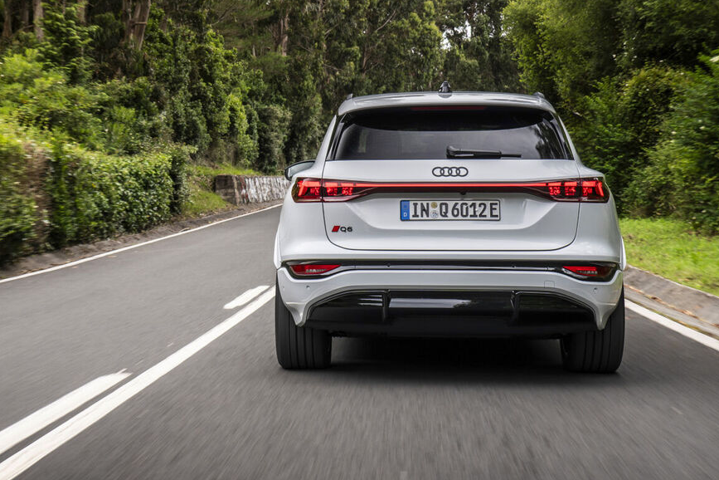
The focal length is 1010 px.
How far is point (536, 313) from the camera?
19.4ft

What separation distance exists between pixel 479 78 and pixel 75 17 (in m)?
54.1

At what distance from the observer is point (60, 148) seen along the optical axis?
657 inches

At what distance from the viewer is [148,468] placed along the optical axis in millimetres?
4223

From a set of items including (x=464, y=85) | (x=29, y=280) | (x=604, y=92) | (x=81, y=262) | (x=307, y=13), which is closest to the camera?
(x=29, y=280)

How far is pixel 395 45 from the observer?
190ft

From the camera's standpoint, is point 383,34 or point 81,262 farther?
point 383,34

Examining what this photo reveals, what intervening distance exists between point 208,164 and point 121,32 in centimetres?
1169

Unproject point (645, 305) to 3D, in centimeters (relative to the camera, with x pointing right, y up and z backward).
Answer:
(277, -62, -1062)

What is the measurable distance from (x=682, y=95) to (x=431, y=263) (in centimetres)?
1683

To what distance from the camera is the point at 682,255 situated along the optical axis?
14033 millimetres

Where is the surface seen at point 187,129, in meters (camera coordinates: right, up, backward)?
(-6.72, 4.34, -39.10)

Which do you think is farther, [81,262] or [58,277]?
[81,262]

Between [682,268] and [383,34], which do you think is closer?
[682,268]

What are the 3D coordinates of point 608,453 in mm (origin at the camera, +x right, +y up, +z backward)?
(1065, -925, -4743)

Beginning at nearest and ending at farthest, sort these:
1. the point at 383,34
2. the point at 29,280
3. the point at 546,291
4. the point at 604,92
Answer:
the point at 546,291, the point at 29,280, the point at 604,92, the point at 383,34

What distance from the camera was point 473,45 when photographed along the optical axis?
7918 cm

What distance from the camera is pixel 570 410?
5568 millimetres

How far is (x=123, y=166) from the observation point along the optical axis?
69.4ft

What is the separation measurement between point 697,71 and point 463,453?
23.3 m

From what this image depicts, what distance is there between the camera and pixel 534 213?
597 centimetres

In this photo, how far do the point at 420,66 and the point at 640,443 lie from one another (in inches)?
2262

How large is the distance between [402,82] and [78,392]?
57095 millimetres
